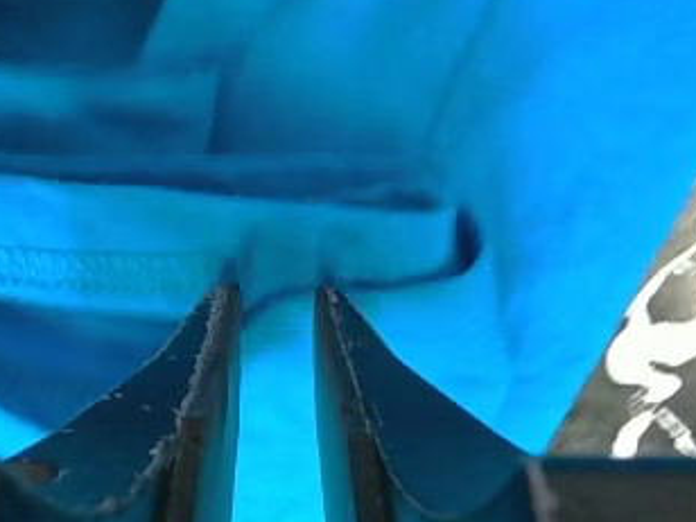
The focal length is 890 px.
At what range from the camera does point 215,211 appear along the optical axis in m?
0.152

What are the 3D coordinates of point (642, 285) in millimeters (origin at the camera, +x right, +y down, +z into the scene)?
(57, 5, 178)

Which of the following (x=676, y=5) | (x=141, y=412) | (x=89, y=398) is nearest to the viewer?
(x=141, y=412)

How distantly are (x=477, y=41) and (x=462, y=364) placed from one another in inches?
2.42

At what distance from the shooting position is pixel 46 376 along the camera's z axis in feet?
0.550

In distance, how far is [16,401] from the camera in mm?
168

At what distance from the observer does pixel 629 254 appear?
0.552 ft

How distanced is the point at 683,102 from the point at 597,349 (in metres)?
0.052

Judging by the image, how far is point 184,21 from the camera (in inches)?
5.71

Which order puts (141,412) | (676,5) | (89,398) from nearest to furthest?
(141,412)
(676,5)
(89,398)

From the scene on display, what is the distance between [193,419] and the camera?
0.092m

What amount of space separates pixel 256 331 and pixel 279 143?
3.6 cm

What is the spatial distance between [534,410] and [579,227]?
0.042m

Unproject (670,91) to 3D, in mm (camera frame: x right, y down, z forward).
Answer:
(54, -29, 152)

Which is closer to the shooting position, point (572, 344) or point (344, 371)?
point (344, 371)

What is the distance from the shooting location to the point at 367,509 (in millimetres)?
63

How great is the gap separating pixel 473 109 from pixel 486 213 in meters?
0.020

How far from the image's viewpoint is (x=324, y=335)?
13.0cm

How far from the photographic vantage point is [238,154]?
0.516 feet

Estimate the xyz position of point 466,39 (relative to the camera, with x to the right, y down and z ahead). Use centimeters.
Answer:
(2.0, -3.7, 14.9)

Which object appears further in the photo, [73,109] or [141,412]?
[73,109]

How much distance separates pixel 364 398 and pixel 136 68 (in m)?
0.081
